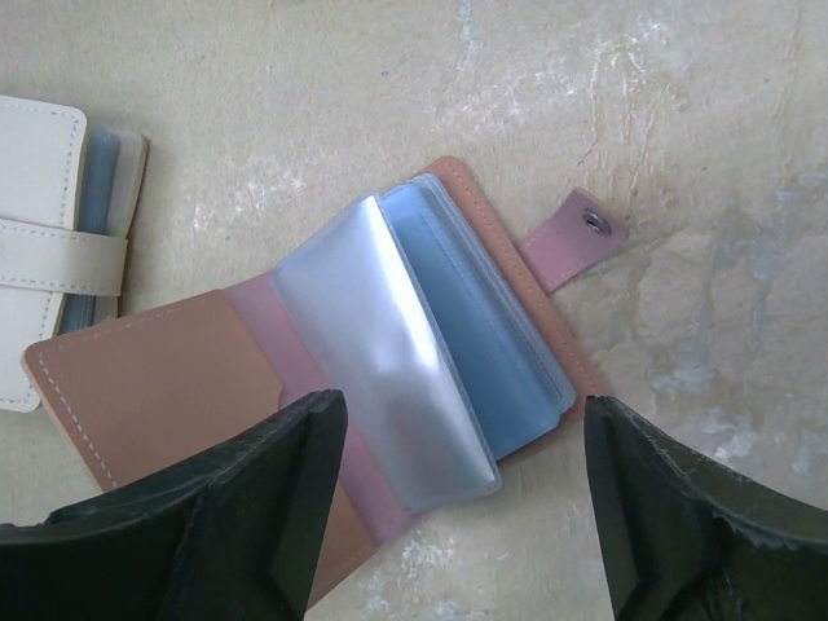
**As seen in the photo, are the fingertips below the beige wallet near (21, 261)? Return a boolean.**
True

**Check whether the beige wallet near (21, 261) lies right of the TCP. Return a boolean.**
False

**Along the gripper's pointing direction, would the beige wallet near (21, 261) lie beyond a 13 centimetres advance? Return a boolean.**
False

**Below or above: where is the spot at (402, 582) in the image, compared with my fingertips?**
Below

